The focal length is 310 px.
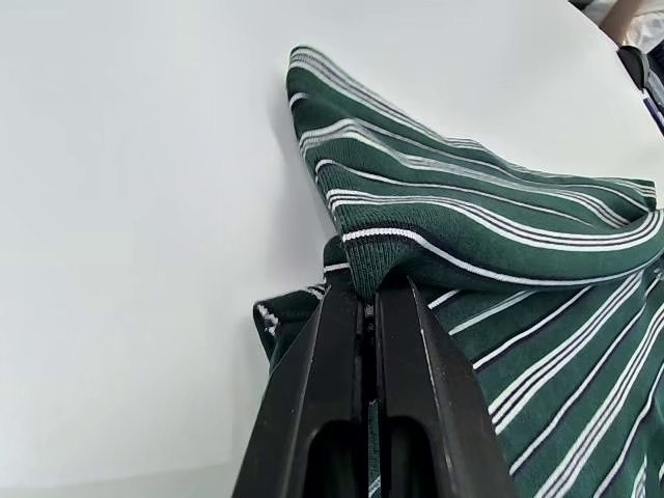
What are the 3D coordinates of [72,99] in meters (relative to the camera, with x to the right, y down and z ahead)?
(-0.100, -0.062, 0.116)

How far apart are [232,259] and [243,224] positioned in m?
0.016

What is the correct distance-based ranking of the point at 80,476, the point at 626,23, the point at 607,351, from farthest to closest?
1. the point at 626,23
2. the point at 607,351
3. the point at 80,476

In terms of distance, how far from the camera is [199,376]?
101 millimetres

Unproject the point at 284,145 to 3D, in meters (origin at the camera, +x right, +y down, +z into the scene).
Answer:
(-0.026, -0.058, 0.150)

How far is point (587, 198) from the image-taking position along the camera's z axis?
220mm

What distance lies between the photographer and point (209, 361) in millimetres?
103

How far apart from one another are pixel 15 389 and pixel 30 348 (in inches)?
0.43

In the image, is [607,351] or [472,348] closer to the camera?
[472,348]

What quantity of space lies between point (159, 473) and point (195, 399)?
0.020m

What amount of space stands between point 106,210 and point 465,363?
119mm

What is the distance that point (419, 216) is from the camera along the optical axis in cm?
8.8

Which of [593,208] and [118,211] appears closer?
[118,211]

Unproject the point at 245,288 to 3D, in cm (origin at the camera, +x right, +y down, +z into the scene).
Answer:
(-3.5, 0.8, 11.7)

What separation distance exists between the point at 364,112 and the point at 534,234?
10.0 cm

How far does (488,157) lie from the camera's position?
7.85 inches

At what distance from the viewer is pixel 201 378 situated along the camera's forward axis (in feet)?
0.332

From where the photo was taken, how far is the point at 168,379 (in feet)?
0.319

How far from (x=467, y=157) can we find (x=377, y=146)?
7.6cm

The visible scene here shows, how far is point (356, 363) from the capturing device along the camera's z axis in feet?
0.204

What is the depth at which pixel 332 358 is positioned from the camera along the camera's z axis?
0.062 meters

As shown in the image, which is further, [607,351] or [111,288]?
[607,351]

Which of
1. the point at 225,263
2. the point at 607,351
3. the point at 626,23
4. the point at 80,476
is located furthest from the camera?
the point at 626,23
